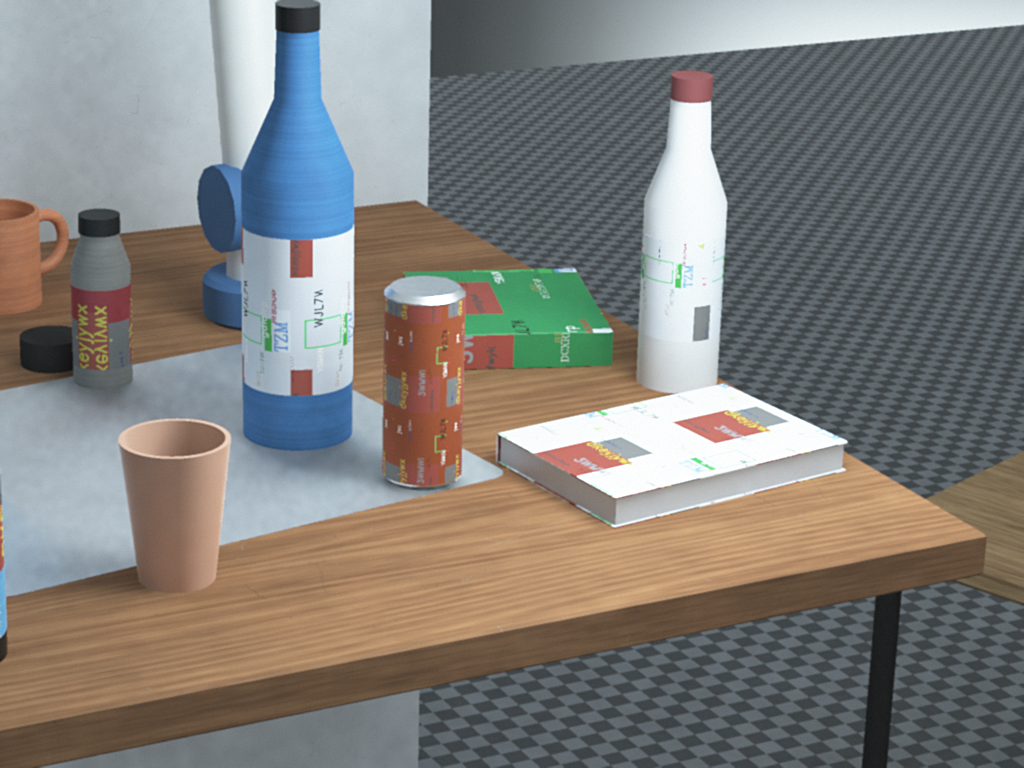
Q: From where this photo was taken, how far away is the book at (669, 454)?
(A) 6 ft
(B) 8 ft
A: A
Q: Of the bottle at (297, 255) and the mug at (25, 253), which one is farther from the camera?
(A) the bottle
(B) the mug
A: B
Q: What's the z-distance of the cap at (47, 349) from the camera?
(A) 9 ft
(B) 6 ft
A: B
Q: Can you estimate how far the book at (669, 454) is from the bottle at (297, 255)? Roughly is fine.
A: 1 ft
